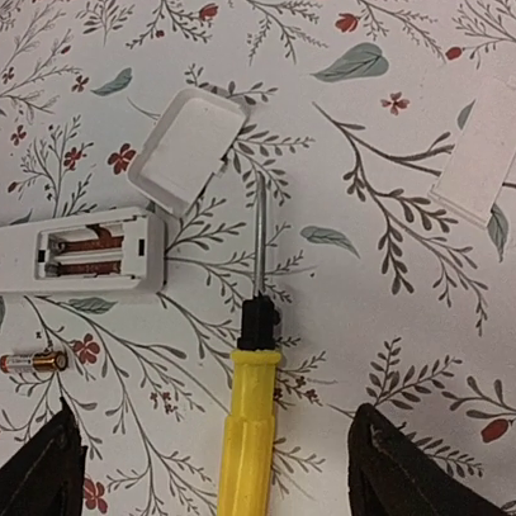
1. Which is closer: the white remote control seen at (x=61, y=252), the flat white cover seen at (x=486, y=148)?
flat white cover
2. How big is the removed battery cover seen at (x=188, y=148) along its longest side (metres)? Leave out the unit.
0.056
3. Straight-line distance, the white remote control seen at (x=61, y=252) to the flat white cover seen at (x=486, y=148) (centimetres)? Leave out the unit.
19.3
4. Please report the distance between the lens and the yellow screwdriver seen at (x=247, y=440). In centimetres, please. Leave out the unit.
13.8
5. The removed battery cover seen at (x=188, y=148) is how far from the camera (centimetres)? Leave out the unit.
19.8
